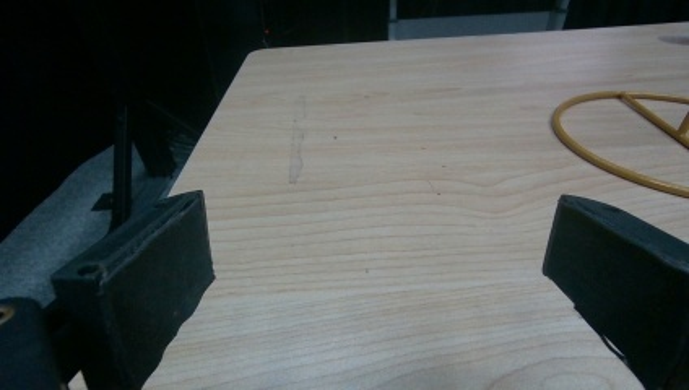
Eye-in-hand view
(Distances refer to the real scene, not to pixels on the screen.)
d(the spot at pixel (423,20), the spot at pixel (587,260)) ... 182 cm.
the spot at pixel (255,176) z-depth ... 25 cm.
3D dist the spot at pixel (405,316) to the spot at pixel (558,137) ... 21 cm.
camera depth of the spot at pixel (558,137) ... 27 cm.
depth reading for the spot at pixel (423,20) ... 166 cm.
